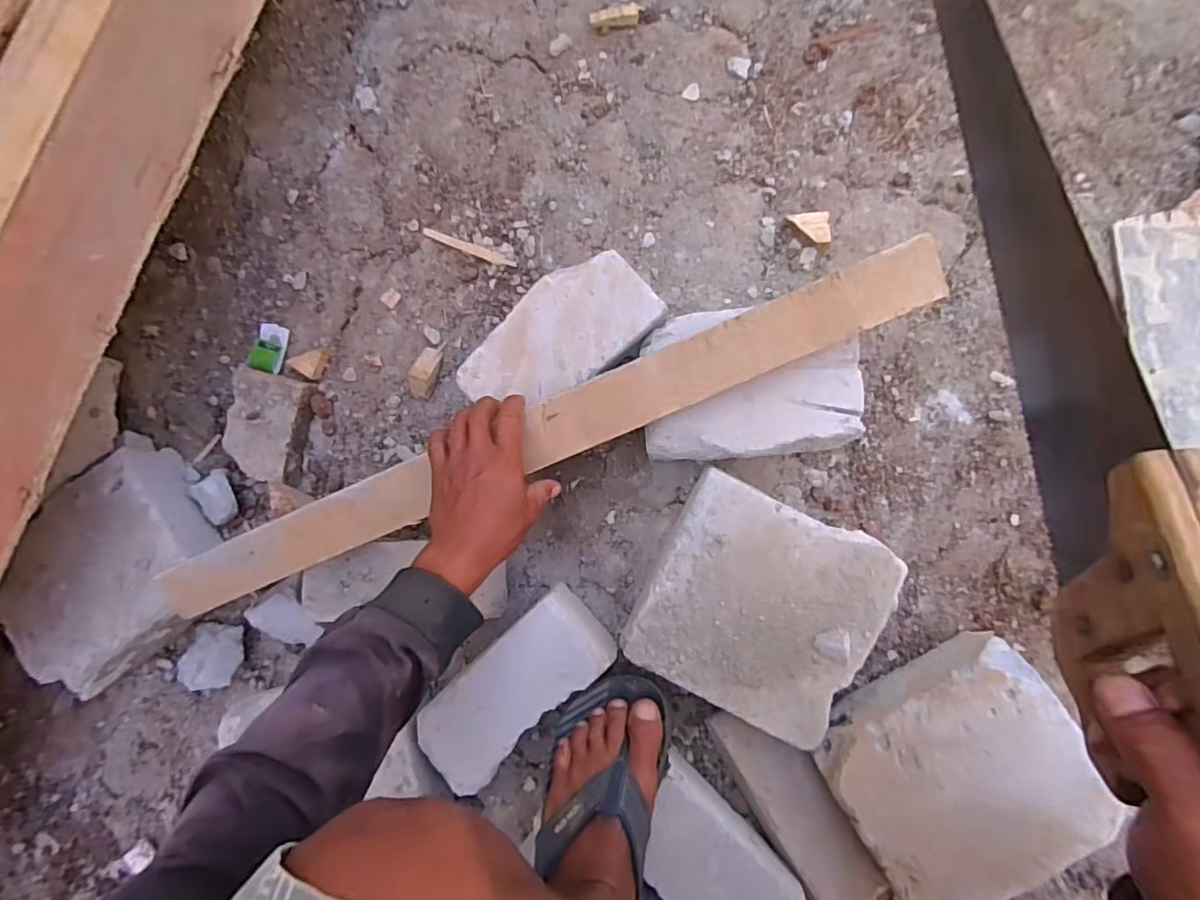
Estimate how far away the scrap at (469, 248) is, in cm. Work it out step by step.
Edges: (421, 230), (516, 266)
Real span ~ 11.6 cm
Apparent span = sqrt((516 - 421)**2 + (266 - 230)**2) = 102 px
Focal length ~ 580 px
Distance from the camera = focal length * real span / apparent span = 580 * 11.6 / 102 = 66.0 cm
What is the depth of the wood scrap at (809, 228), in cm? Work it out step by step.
Edges: (785, 219), (829, 219)
Real span ~ 4.6 cm
Apparent span = 829 - 785 = 44 px
Distance from the camera = focal length * real span / apparent span = 580 * 4.6 / 44 = 60.6 cm
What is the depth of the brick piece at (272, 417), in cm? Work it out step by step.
Edges: (277, 375), (255, 481)
Real span ~ 12.7 cm
Apparent span = sqrt((277 - 255)**2 + (481 - 375)**2) = 108 px
Distance from the camera = focal length * real span / apparent span = 580 * 12.7 / 108 = 68.2 cm
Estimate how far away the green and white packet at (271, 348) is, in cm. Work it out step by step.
Edges: (275, 323), (262, 372)
Real span ~ 6.1 cm
Apparent span = sqrt((275 - 262)**2 + (372 - 323)**2) = 51 px
Distance from the camera = focal length * real span / apparent span = 580 * 6.1 / 51 = 69.4 cm
